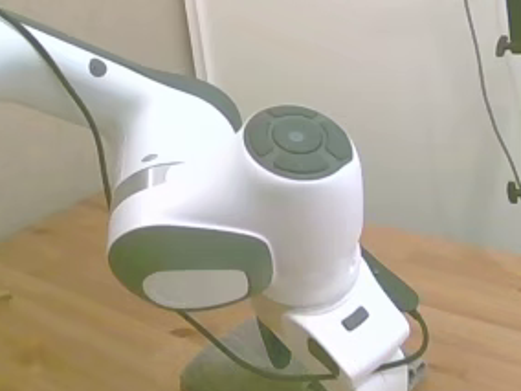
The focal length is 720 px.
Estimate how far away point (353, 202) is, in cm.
46.5
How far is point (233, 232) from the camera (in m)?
0.457
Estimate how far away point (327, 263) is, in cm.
48.5
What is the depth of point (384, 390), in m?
0.522
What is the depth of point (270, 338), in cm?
67.3
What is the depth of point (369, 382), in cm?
51.8
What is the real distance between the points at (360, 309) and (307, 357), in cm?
9.7
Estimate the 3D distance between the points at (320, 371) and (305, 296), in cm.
11.5
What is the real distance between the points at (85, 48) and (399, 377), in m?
0.331
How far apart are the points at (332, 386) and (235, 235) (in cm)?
20.2
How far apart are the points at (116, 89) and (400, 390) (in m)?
0.306
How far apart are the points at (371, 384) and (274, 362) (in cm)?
19.9
